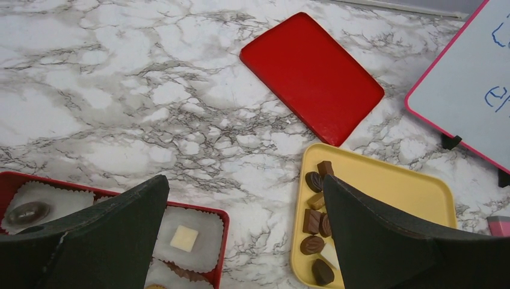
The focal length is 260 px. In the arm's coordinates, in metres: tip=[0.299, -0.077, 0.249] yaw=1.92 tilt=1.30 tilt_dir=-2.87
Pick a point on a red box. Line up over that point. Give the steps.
Red box: pixel (13, 180)
Going straight down, the gripper lands at: (206, 227)
Error right in the picture ≈ -0.217 m
Error up in the picture ≈ 0.041 m
Picture right, in the arm's axes = (cos(yaw), sin(yaw)) = (cos(1.92), sin(1.92)) = (-0.342, 0.940)
Picture up, in the arm's axes = (-sin(yaw), cos(yaw)) = (-0.940, -0.342)
Move = error right * picture right + error up * picture up = -0.217 * (-0.342, 0.940) + 0.041 * (-0.940, -0.342) = (0.036, -0.218) m
Target = tip + move = (0.299, -0.077) + (0.036, -0.218) = (0.335, -0.295) m
Distance to move = sqrt(0.036^2 + (-0.218)^2) = 0.221 m
Lined up before the move (within 0.02 m)? 0.221 >= 0.02, so no
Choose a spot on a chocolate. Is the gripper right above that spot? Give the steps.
Chocolate: pixel (312, 244)
Going straight down, the gripper lands at: (206, 227)
Error right in the picture ≈ 0.152 m
Error up in the picture ≈ -0.019 m
Picture right, in the arm's axes = (cos(yaw), sin(yaw)) = (cos(1.92), sin(1.92)) = (-0.342, 0.940)
Picture up, in the arm's axes = (-sin(yaw), cos(yaw)) = (-0.940, -0.342)
Move = error right * picture right + error up * picture up = 0.152 * (-0.342, 0.940) + (-0.019) * (-0.940, -0.342) = (-0.034, 0.149) m
Target = tip + move = (0.299, -0.077) + (-0.034, 0.149) = (0.265, 0.072) m
Distance to move = sqrt((-0.034)^2 + 0.149^2) = 0.153 m
Lined up (within 0.02 m)? 0.153 >= 0.02, so no
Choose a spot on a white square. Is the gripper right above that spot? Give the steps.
White square: pixel (184, 237)
Going straight down, the gripper lands at: (206, 227)
Error right in the picture ≈ -0.026 m
Error up in the picture ≈ -0.014 m
Picture right, in the arm's axes = (cos(yaw), sin(yaw)) = (cos(1.92), sin(1.92)) = (-0.342, 0.940)
Picture up, in the arm's axes = (-sin(yaw), cos(yaw)) = (-0.940, -0.342)
Move = error right * picture right + error up * picture up = -0.026 * (-0.342, 0.940) + (-0.014) * (-0.940, -0.342) = (0.022, -0.020) m
Target = tip + move = (0.299, -0.077) + (0.022, -0.020) = (0.321, -0.097) m
Distance to move = sqrt(0.022^2 + (-0.020)^2) = 0.030 m
Lined up (within 0.02 m)? 0.030 >= 0.02, so no
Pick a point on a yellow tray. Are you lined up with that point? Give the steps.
Yellow tray: pixel (417, 192)
Going straight down, the gripper lands at: (206, 227)
Error right in the picture ≈ 0.378 m
Error up in the picture ≈ 0.072 m
Picture right, in the arm's axes = (cos(yaw), sin(yaw)) = (cos(1.92), sin(1.92)) = (-0.342, 0.940)
Picture up, in the arm's axes = (-sin(yaw), cos(yaw)) = (-0.940, -0.342)
Move = error right * picture right + error up * picture up = 0.378 * (-0.342, 0.940) + 0.072 * (-0.940, -0.342) = (-0.197, 0.331) m
Target = tip + move = (0.299, -0.077) + (-0.197, 0.331) = (0.102, 0.254) m
Distance to move = sqrt((-0.197)^2 + 0.331^2) = 0.385 m
Lined up (within 0.02 m)? 0.385 >= 0.02, so no
